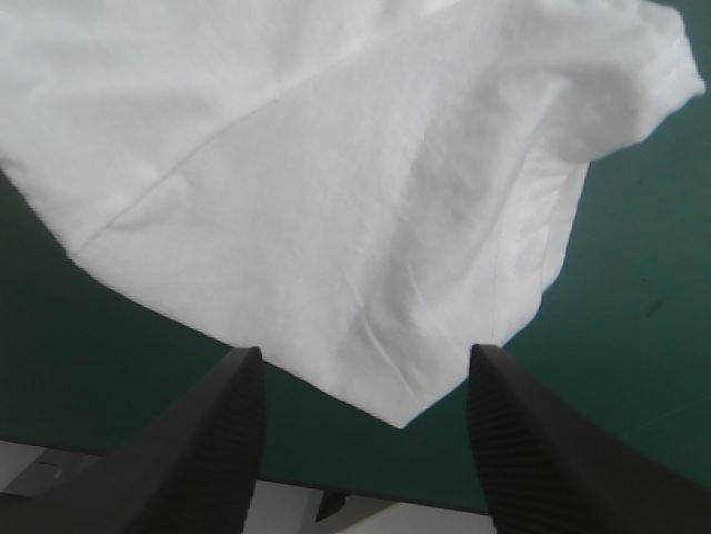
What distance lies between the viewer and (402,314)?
20.9 cm

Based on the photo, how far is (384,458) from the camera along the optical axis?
0.753 feet

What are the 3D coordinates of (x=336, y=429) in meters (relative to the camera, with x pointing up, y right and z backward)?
(-0.078, -0.008, -0.228)

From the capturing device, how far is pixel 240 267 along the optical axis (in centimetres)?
21.5

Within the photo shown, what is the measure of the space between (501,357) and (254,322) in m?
0.13

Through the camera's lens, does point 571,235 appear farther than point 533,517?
Yes

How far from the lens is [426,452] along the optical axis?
22.8 cm

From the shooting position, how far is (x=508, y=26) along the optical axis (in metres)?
0.20

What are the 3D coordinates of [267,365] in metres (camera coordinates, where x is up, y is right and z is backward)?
(-0.050, -0.035, -0.223)

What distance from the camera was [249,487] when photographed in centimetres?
10.9

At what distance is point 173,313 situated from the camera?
0.21 m

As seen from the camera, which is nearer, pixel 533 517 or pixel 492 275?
pixel 533 517

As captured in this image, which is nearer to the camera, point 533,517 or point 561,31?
point 533,517

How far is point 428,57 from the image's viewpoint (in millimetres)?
200

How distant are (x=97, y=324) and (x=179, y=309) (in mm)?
37

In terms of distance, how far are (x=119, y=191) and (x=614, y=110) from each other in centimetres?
18.6

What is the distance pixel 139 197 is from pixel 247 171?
0.04 meters

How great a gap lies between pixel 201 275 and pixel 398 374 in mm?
86

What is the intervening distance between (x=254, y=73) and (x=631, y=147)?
14.2 cm

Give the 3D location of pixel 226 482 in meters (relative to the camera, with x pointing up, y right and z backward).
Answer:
(-0.041, -0.022, -0.094)

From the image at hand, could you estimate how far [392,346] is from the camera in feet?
0.70
